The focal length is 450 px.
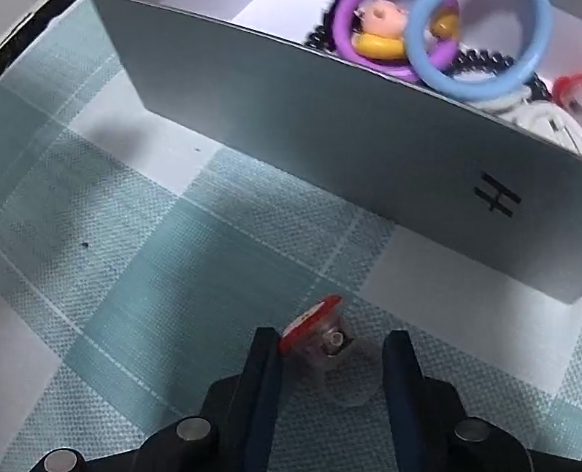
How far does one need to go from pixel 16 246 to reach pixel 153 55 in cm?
9.4

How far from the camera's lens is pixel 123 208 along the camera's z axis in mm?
160

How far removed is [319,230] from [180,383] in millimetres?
66

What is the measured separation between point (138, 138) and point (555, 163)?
0.150m

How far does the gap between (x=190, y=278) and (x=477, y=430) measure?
0.101 metres

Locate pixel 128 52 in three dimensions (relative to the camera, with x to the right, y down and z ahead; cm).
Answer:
(-5.9, -6.4, 14.4)

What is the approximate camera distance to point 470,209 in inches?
4.48

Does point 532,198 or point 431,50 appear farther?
point 431,50

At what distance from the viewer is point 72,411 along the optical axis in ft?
0.425

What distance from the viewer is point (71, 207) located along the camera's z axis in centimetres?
16.3

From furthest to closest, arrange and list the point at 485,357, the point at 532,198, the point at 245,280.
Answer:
1. the point at 245,280
2. the point at 485,357
3. the point at 532,198

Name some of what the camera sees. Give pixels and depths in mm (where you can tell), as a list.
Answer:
- grey open-topped box (345, 128): 115 mm
- teal-and-white checked cloth (147, 231): 154 mm
- blue ring bracelet (531, 26)
- red tag (324, 339): 117 mm

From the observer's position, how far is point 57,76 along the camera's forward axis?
0.197 metres

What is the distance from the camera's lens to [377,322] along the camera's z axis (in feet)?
0.432

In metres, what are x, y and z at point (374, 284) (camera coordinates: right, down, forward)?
(0.026, 0.015, 0.137)

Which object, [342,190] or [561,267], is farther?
[342,190]

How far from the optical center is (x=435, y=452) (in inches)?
2.73

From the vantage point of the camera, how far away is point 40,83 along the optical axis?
0.196m
